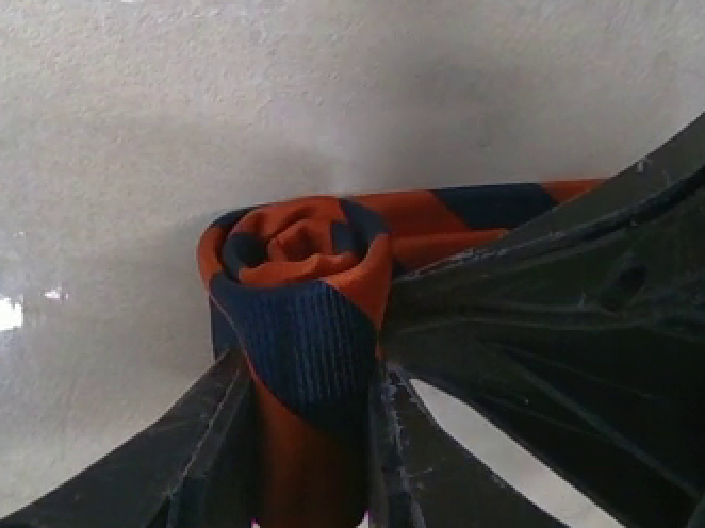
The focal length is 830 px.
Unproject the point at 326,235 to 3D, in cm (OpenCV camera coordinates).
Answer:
(-0.5, -0.5, 15.6)

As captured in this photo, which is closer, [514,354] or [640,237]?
[640,237]

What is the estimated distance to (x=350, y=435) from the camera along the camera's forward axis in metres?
0.129

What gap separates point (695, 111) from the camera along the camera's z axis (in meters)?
0.209

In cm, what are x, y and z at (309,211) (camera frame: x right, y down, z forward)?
(-0.9, -1.1, 16.7)

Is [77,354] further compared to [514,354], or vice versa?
[77,354]

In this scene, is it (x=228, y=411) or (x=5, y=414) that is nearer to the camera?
(x=228, y=411)

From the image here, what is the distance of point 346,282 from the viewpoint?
0.414 ft

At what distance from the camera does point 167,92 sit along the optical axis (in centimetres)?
17.7

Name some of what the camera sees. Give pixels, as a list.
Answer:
- striped tie (303, 356)

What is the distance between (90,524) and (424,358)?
109 millimetres

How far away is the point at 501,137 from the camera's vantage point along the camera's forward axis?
0.198 m

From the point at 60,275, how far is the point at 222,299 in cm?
6.6

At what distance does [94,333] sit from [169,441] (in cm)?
9.2

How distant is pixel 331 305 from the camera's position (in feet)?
0.408

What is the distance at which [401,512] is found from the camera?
0.264 ft

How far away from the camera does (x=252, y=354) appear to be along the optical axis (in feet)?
0.414
